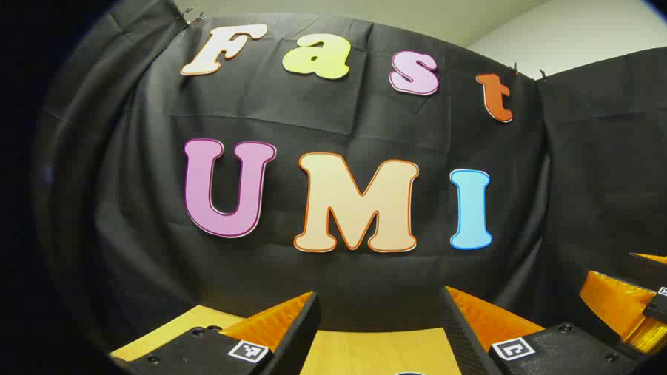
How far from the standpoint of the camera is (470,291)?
0.603m

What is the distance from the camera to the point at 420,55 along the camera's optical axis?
742 mm

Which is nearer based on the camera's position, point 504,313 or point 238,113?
point 504,313

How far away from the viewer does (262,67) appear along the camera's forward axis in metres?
0.695

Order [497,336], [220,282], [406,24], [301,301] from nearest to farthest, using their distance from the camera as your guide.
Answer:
[497,336]
[301,301]
[220,282]
[406,24]

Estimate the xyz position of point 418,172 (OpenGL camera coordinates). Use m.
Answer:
(0.246, 0.050, -0.654)

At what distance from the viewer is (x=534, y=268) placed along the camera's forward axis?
23.11 inches

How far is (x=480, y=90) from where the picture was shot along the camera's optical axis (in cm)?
71.4

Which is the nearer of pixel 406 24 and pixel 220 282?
pixel 220 282

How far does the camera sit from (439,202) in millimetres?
642

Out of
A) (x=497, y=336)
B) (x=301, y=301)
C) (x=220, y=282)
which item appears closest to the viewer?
(x=497, y=336)

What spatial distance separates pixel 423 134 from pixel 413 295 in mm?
564

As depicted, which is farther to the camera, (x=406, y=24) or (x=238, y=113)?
(x=406, y=24)

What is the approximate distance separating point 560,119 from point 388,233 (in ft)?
2.683

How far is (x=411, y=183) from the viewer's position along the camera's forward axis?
0.644 m

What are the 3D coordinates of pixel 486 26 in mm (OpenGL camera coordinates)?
(1139, 1531, -1182)

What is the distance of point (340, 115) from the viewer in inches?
26.83

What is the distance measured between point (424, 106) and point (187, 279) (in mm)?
1005

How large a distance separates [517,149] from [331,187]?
0.692m

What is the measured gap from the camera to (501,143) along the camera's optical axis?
66.7 centimetres

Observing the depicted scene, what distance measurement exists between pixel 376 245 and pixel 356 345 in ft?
1.168

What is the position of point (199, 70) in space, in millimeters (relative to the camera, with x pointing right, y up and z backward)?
(-529, 482, -680)

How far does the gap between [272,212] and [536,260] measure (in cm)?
92.3
